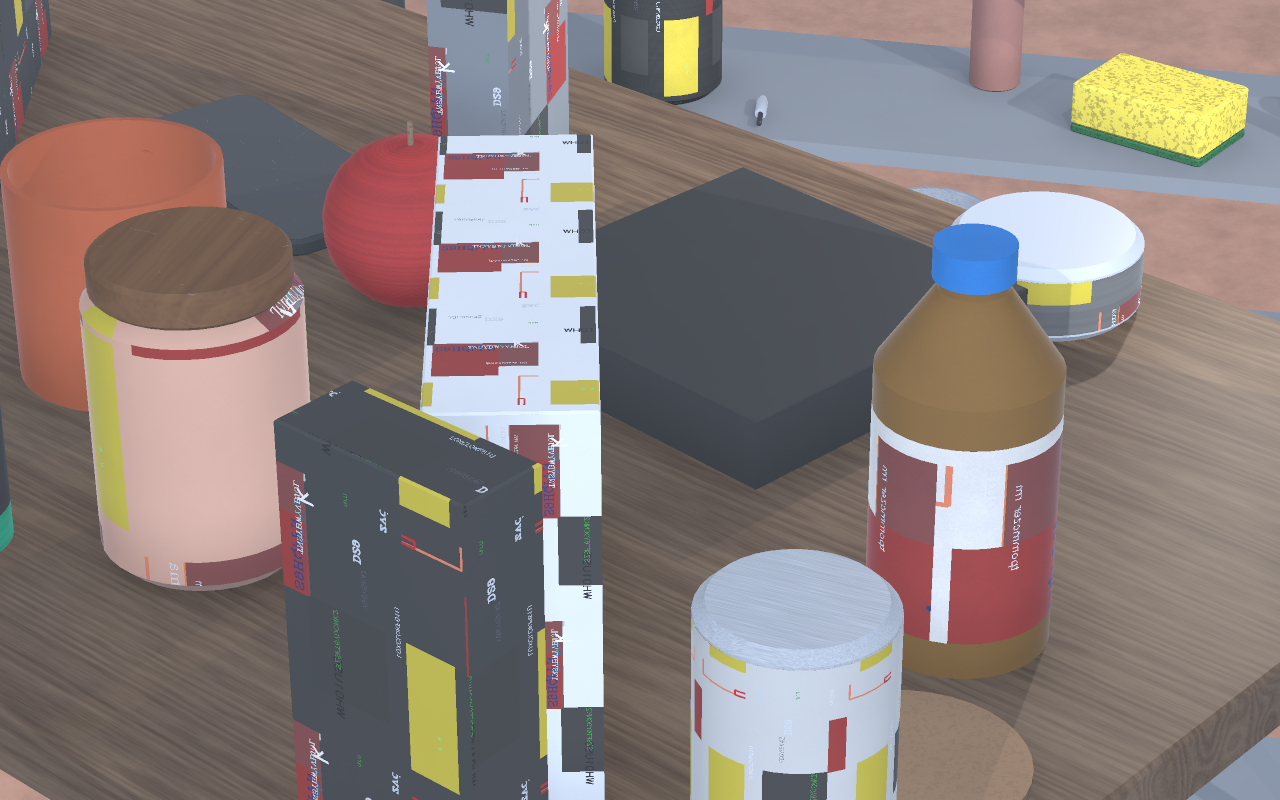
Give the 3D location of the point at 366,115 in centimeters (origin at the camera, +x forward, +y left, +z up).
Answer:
(165.5, 13.5, 14.0)

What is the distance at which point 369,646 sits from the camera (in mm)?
1048

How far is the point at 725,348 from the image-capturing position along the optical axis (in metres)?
1.373

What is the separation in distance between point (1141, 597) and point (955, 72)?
129.8 cm

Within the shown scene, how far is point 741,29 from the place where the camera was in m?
2.596

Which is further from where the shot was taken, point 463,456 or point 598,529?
point 598,529

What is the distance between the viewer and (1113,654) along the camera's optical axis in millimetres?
1232

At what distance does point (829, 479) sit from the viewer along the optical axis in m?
1.344

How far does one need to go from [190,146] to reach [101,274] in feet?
0.672

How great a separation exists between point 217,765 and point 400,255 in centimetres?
32.5

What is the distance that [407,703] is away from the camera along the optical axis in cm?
104.6

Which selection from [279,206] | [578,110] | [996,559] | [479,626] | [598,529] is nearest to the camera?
[479,626]

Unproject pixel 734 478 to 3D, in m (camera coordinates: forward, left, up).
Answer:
(1.343, -0.038, -0.031)

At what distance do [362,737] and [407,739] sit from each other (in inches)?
0.87

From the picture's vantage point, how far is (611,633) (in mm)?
1246

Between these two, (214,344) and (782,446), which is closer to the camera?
(214,344)

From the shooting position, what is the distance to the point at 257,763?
117.4 cm
